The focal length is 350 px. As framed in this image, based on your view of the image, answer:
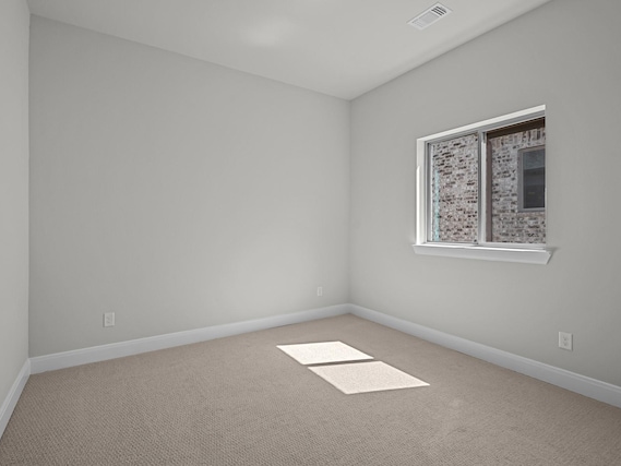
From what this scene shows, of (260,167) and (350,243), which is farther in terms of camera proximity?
(350,243)

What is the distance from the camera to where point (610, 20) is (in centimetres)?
229

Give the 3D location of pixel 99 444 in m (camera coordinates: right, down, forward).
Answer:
(-1.10, 1.11, 1.78)

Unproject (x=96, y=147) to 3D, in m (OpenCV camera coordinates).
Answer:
(-1.80, -0.72, 2.86)

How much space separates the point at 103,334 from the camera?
2908mm

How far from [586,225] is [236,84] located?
3274 mm

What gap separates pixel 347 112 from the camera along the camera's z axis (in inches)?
178

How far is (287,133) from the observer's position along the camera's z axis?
401 centimetres

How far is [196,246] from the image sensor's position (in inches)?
133

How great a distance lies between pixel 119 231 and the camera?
2.97 m

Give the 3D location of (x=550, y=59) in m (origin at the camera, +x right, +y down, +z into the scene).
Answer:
(1.74, -1.26, 2.58)

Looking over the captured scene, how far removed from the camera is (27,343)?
257 cm

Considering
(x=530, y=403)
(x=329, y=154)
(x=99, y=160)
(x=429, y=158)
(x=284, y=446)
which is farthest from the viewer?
(x=329, y=154)

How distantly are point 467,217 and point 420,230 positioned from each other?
1.53 ft

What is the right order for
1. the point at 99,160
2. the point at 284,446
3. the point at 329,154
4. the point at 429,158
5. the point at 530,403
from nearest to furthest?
the point at 284,446, the point at 530,403, the point at 99,160, the point at 429,158, the point at 329,154

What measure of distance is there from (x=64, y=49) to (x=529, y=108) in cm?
367

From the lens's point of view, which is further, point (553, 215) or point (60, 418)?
point (553, 215)

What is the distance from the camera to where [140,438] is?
1.84 meters

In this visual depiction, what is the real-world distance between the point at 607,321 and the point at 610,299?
15 centimetres

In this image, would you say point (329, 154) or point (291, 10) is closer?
point (291, 10)

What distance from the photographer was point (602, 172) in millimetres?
2339

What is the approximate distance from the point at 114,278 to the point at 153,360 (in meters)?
0.78

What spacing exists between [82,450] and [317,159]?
11.3 feet
